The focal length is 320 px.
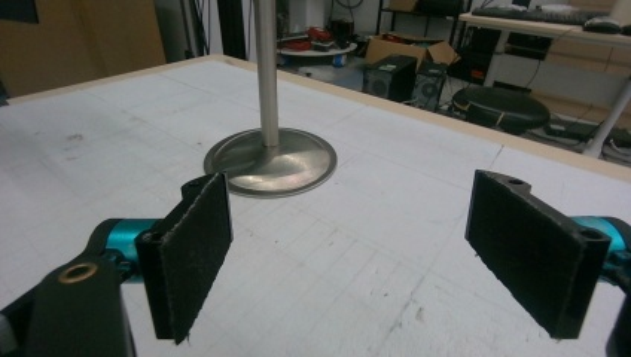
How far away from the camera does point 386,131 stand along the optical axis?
42.9 cm

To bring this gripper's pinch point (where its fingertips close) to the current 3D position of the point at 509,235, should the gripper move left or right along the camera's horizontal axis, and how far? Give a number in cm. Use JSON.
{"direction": "right", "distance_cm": 4.1}

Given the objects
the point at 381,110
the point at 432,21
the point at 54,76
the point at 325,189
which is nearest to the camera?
the point at 325,189

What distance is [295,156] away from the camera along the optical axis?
0.35 m

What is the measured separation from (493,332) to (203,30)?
57.23 inches

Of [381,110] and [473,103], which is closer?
[381,110]

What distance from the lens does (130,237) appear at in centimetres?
7.5

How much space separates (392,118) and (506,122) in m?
0.72

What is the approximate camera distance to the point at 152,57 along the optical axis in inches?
75.50

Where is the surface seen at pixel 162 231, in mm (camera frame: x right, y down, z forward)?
(-32, 11, 68)

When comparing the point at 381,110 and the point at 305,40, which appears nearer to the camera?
the point at 381,110

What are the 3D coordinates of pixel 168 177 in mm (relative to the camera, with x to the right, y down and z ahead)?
(-150, -2, 332)

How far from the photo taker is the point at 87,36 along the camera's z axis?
1.57m

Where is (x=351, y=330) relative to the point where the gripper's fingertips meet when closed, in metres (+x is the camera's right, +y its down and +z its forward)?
(0.014, 0.086, 0.087)

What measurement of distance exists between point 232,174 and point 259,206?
0.181ft

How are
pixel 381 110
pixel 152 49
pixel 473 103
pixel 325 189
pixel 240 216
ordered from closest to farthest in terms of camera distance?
1. pixel 240 216
2. pixel 325 189
3. pixel 381 110
4. pixel 473 103
5. pixel 152 49

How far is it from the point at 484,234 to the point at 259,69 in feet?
0.85

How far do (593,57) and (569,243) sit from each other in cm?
197.9

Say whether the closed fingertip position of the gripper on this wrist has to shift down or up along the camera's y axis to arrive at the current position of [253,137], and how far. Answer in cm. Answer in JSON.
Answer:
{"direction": "up", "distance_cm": 5.9}

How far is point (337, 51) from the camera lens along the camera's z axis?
9.822 feet

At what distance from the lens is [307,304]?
0.21 metres

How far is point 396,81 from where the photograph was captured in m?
1.69

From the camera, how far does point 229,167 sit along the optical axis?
0.34 meters

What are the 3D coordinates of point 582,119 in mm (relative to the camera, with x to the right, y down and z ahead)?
(1300, -289, 1552)

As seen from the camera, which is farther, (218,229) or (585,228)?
(218,229)

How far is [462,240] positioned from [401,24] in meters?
3.41

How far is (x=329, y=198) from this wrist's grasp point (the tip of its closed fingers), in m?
0.20
